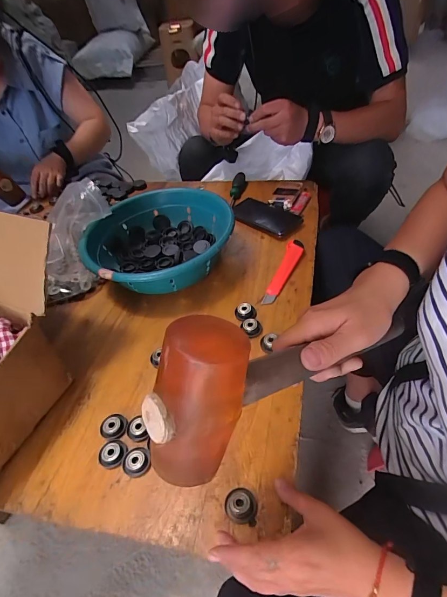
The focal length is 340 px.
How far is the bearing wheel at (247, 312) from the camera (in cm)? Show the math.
Endpoints: (234, 312), (256, 312)
Real span ≈ 3.5 cm
Span in the image = 256 − 234 = 22 px
Depth = focal length × real span ÷ span in the image = 340 × 3.5 ÷ 22 = 54.1 cm
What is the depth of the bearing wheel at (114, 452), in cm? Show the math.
Endpoints: (112, 440), (112, 468)
Real span ≈ 3.4 cm
Span in the image = 468 − 440 = 28 px
Depth = focal length × real span ÷ span in the image = 340 × 3.4 ÷ 28 = 41.3 cm
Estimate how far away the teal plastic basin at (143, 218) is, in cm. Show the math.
Endpoints: (78, 248), (234, 225)
Real span ≈ 29.3 cm
Span in the image = √((234 − 78)² + (248 − 225)²) = 158 px
Depth = focal length × real span ÷ span in the image = 340 × 29.3 ÷ 158 = 63.1 cm
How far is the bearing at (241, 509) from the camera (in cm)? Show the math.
Endpoints: (241, 487), (241, 524)
Real span ≈ 3.9 cm
Span in the image = 524 − 487 = 37 px
Depth = focal length × real span ÷ span in the image = 340 × 3.9 ÷ 37 = 35.8 cm
